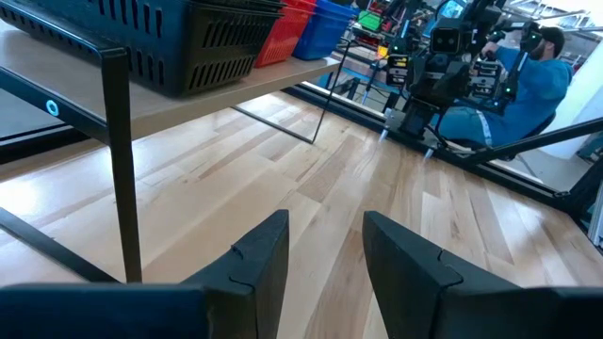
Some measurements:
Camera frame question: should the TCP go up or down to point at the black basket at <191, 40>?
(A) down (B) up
B

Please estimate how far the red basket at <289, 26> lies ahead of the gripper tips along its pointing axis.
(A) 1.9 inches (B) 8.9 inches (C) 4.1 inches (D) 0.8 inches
B

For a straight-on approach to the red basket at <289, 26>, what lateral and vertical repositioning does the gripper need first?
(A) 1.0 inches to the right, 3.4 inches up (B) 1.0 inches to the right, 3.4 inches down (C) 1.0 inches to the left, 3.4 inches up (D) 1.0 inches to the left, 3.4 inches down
C

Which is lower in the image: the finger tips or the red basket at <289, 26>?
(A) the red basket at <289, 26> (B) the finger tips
B

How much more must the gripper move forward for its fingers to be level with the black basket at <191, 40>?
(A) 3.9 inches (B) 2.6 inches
B

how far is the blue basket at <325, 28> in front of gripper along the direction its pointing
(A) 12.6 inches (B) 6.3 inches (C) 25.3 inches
A

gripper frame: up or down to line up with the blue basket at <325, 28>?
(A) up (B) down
A

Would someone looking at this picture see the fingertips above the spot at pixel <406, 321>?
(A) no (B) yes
B

